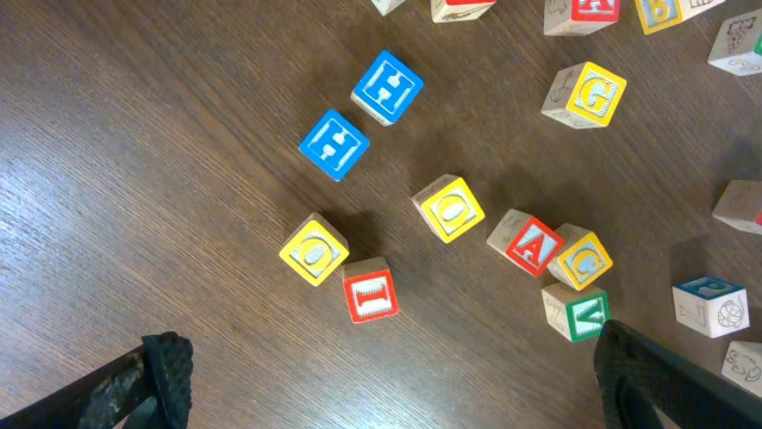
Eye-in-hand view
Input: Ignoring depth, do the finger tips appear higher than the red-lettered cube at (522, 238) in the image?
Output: No.
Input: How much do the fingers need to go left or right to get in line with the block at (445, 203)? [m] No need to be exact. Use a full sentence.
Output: The TCP must translate sideways to align with the block at (445, 203), by 0.04 m right.
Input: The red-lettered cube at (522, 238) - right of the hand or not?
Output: Yes
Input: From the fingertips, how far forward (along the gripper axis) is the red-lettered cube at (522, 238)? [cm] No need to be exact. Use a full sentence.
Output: Depth-wise, along the approach, the red-lettered cube at (522, 238) lies in front of the fingers by 14 cm.
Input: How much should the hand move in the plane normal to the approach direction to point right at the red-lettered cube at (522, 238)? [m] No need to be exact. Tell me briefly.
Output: You'd move 0.09 m right and 0.05 m down.
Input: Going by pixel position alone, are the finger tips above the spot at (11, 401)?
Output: Yes.
